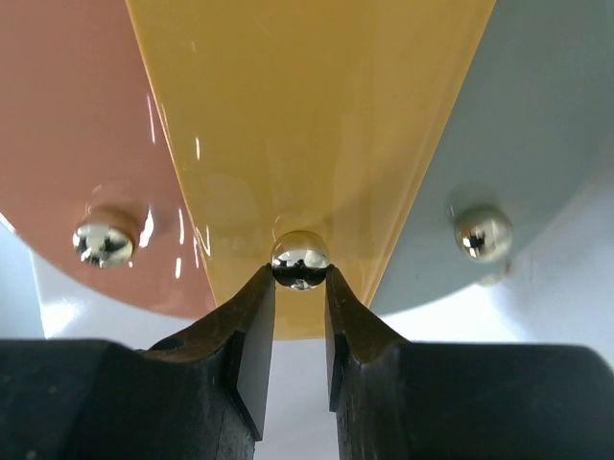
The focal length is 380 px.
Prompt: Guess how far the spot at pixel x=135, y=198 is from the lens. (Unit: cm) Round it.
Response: The camera is 14 cm from the spot at pixel x=135, y=198.

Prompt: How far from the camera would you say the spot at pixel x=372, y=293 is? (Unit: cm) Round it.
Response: Estimated at 19 cm.

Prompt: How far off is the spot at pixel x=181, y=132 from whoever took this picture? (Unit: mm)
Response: 114 mm.

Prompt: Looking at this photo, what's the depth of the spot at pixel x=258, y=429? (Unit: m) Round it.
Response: About 0.11 m.

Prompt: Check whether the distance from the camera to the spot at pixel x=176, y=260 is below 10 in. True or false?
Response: True.

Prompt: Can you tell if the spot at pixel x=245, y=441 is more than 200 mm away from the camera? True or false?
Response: False.

